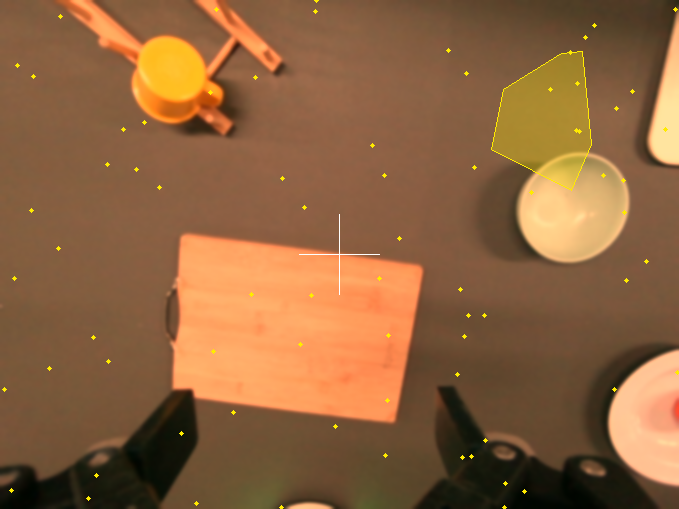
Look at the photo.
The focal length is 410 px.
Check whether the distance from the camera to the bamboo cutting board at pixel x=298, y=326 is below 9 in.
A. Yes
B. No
B
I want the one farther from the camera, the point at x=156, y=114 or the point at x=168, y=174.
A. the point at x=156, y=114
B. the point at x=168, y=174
B
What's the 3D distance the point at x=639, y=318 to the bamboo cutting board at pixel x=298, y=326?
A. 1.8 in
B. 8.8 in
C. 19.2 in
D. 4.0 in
C
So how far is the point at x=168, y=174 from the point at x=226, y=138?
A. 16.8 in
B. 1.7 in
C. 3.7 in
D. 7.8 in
C
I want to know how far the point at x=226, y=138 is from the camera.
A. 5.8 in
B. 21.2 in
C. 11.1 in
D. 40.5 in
B
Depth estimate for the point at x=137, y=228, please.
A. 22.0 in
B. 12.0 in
A
